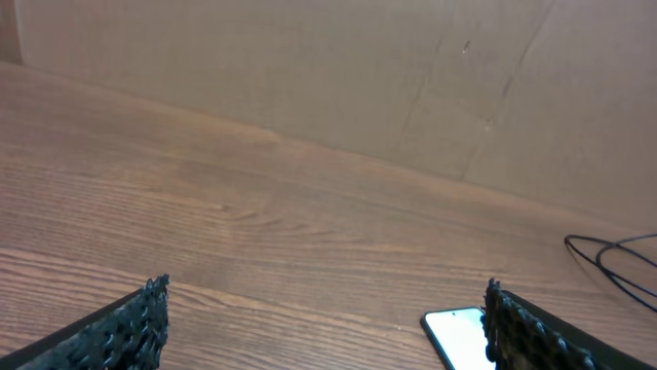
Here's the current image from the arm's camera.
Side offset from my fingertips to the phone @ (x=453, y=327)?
right: 4.7 inches
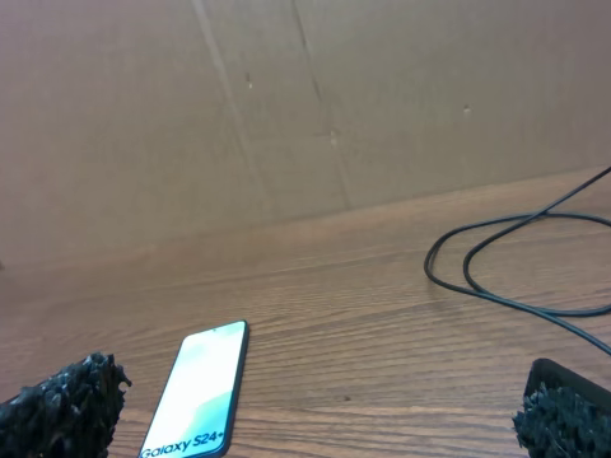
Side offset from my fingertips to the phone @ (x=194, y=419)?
left: 4.4 inches
